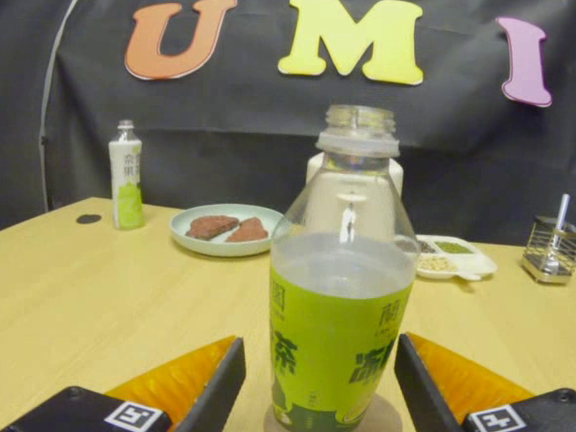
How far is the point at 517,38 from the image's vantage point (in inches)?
20.33

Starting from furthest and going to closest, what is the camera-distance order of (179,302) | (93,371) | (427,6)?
1. (427,6)
2. (179,302)
3. (93,371)

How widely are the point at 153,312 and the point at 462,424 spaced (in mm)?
318

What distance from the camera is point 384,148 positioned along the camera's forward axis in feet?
0.38

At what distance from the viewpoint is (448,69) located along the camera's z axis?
58.6 centimetres

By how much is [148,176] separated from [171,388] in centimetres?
72.6

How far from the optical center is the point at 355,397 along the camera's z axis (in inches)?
5.02

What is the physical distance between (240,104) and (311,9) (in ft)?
1.10

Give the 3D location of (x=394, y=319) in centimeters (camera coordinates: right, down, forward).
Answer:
(4.2, 4.9, 11.5)

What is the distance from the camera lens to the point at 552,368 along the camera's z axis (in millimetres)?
189

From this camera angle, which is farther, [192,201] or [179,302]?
[192,201]

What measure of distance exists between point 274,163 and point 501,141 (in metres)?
0.55

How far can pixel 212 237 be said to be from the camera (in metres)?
0.50

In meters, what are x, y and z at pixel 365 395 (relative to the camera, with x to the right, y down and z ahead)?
(0.037, 0.107, 0.132)

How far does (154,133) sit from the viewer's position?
0.70 m

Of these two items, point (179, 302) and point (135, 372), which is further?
point (179, 302)

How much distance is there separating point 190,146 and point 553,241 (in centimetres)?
76.7

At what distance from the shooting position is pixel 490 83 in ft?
1.87

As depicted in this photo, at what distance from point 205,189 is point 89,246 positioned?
334 millimetres

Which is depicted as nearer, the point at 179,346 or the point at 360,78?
the point at 179,346

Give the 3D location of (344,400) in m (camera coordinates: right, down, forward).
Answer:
(0.024, 0.104, 0.126)

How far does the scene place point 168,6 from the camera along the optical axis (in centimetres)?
61.8

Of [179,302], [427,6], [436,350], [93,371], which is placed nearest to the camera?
[436,350]
